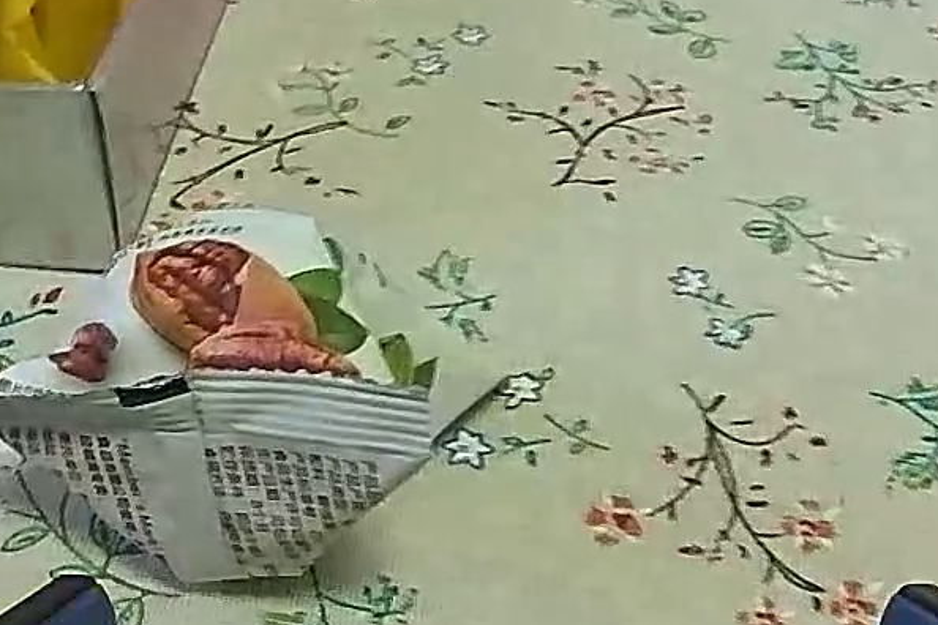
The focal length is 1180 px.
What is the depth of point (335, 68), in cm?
29.0
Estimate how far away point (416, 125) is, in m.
0.276
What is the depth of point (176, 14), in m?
0.253
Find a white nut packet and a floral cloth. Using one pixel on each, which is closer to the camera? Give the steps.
White nut packet: at (229, 474), depth ≈ 16.2 cm
Floral cloth: at (799, 231), depth ≈ 26.1 cm
Comparison: 16.2 < 26.1
Answer: white nut packet
